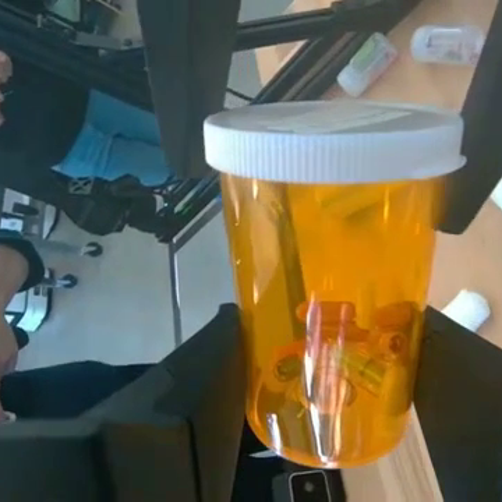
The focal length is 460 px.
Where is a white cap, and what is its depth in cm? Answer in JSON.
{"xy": [306, 141], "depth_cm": 6.8}
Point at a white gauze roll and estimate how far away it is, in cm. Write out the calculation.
Pixel: (466, 308)
Endpoints: (455, 298), (483, 323)
Apparent size = √((483 - 455)² + (323 - 298)²) = 38 px
Real size ≈ 2.7 cm
Distance = focal length · real size / apparent size = 460 · 2.7 / 38 = 32.7 cm
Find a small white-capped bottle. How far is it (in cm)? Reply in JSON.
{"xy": [374, 57], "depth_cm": 47.3}
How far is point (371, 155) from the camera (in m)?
0.068
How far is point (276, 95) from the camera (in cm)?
58.9
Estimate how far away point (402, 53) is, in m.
0.467
